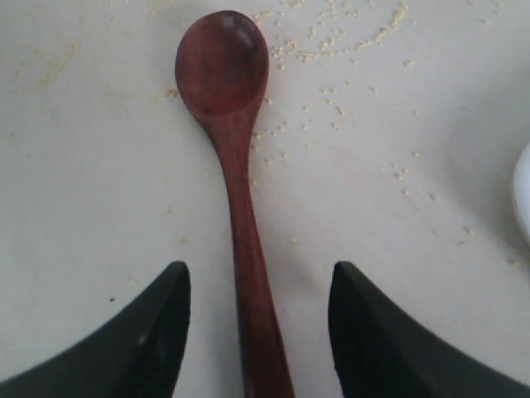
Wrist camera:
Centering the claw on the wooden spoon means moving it 0.016 metres to the left and 0.056 metres up.
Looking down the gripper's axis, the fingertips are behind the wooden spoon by 0.080 metres.
